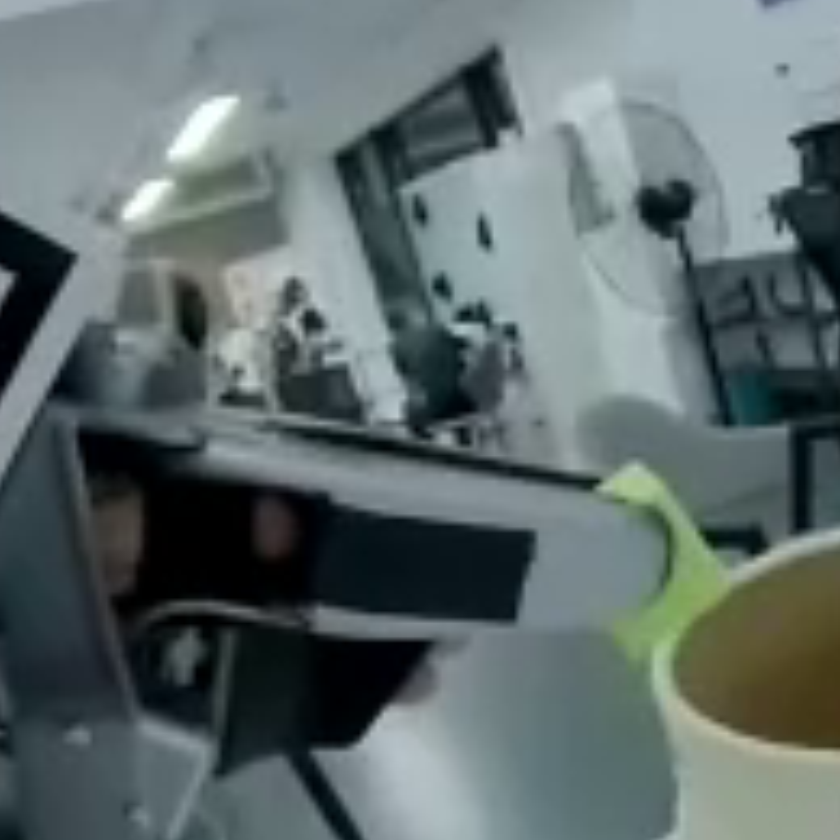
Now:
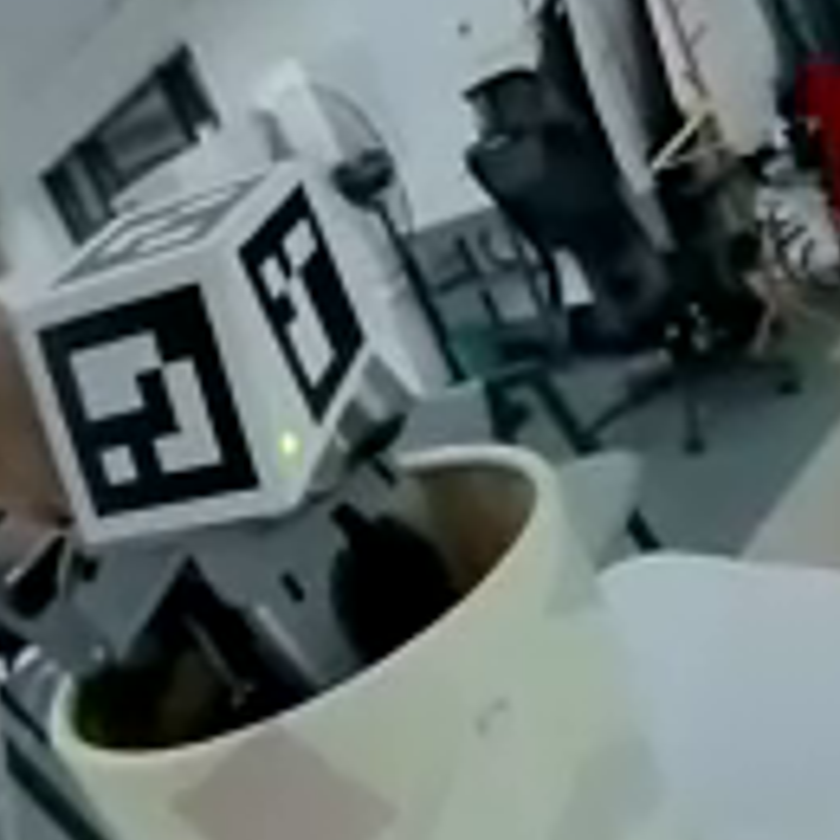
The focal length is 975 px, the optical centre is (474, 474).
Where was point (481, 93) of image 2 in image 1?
[807, 139]
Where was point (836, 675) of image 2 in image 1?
out of view
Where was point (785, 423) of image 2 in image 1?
out of view
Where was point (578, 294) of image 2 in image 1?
out of view
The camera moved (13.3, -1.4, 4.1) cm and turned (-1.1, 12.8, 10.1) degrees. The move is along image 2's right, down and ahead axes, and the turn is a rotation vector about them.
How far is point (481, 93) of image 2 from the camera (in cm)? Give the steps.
Match in image 1: (807, 139)
Lens distortion: too large to triangulate
Depth ≈ 252.7 cm
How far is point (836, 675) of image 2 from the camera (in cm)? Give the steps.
Match in image 1: out of view, so can't triangulate
Depth ≈ 45.2 cm
